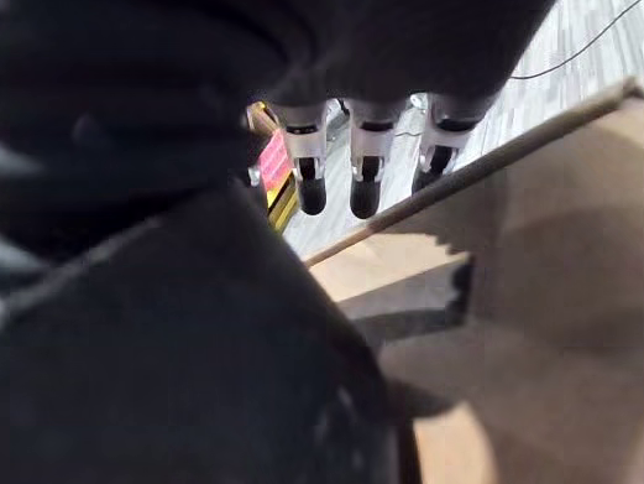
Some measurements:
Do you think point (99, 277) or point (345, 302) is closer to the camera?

Point (99, 277).

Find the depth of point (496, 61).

0.083 m.

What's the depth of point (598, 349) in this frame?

0.065 m.

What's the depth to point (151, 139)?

0.057 m.

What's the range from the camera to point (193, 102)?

0.059 m.

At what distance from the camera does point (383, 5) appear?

0.069 m.

